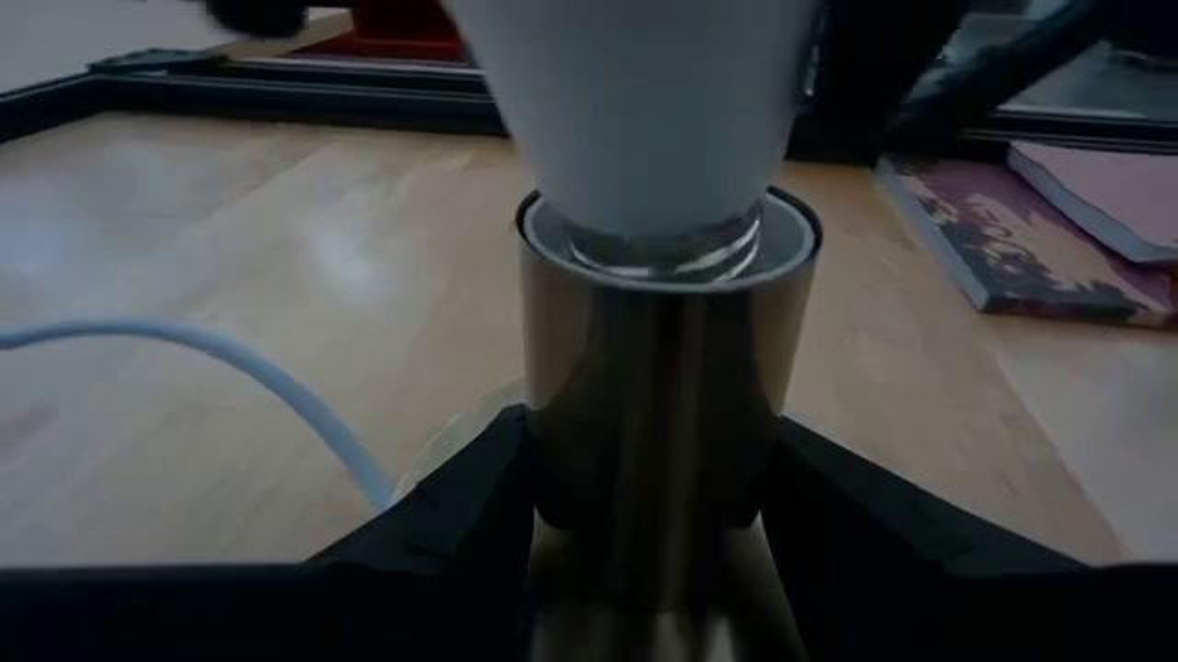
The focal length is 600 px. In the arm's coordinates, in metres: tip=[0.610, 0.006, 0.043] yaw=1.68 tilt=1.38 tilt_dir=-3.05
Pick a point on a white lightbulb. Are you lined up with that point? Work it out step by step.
White lightbulb: pixel (645, 92)
Spot straight below the gripper: (635, 552)
Gap right in the picture ~ -0.008 m
Gap up in the picture ~ -0.027 m, after correcting for the viewing angle (in raw pixels, the point is above the landing spot)
Picture right, in the arm's axes = (cos(yaw), sin(yaw)) = (cos(1.68), sin(1.68)) = (-0.109, 0.994)
Picture up, in the arm's axes = (-sin(yaw), cos(yaw)) = (-0.994, -0.109)
Move = gap right * picture right + gap up * picture up = -0.008 * (-0.109, 0.994) + (-0.027) * (-0.994, -0.109) = (0.028, -0.005) m
Target = tip + move = (0.610, 0.006) + (0.028, -0.005) = (0.638, 0.001) m
Length of the move = sqrt(0.028**2 + (-0.005)**2) = 0.028 m
Lined up (within 0.02 m)? 0.028 >= 0.02, so no
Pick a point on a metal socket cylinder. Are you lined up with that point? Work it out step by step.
Metal socket cylinder: pixel (663, 387)
Spot straight below the gripper: (635, 552)
Gap right in the picture ~ -0.003 m
Gap up in the picture ~ -0.026 m, after correcting for the viewing angle (in raw pixels, the point is above the landing spot)
Picture right, in the arm's axes = (cos(yaw), sin(yaw)) = (cos(1.68), sin(1.68)) = (-0.109, 0.994)
Picture up, in the arm's axes = (-sin(yaw), cos(yaw)) = (-0.994, -0.109)
Move = gap right * picture right + gap up * picture up = -0.003 * (-0.109, 0.994) + (-0.026) * (-0.994, -0.109) = (0.026, 0.000) m
Target = tip + move = (0.610, 0.006) + (0.026, 0.000) = (0.636, 0.006) m
Length of the move = sqrt(0.026**2 + 0.000**2) = 0.026 m
Lined up (within 0.02 m)? 0.026 >= 0.02, so no
